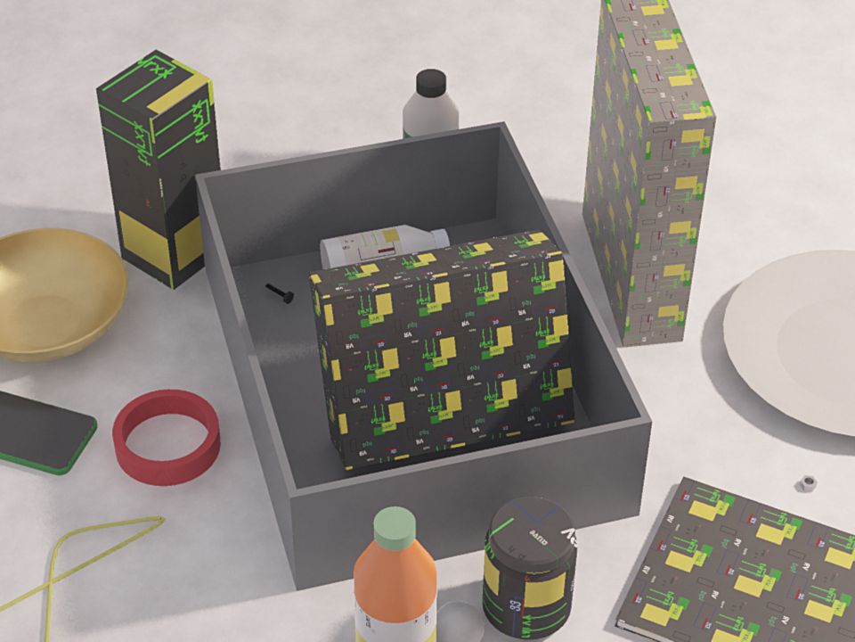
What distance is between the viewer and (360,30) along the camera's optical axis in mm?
2057

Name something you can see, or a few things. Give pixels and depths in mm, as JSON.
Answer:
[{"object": "box", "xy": [443, 347], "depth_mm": 1546}]

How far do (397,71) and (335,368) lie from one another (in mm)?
571

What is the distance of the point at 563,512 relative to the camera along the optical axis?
4.716ft

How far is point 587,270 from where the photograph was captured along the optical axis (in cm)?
178.2

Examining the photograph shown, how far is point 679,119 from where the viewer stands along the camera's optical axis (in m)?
1.522

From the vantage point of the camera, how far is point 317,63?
6.606ft

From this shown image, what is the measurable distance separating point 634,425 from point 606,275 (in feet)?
0.988

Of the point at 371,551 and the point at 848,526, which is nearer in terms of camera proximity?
the point at 371,551

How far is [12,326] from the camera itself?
1.717m

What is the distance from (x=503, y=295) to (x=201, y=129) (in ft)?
1.108

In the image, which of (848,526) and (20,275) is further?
(20,275)

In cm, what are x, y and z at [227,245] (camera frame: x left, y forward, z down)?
(19.2, 175.7, -7.2)

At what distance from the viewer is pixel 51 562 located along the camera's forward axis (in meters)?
1.523

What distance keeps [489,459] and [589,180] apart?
0.426 metres

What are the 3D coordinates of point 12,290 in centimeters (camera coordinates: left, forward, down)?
(39.5, 174.6, -2.9)

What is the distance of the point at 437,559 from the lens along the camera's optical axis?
1.530 m

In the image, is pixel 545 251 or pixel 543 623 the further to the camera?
pixel 545 251
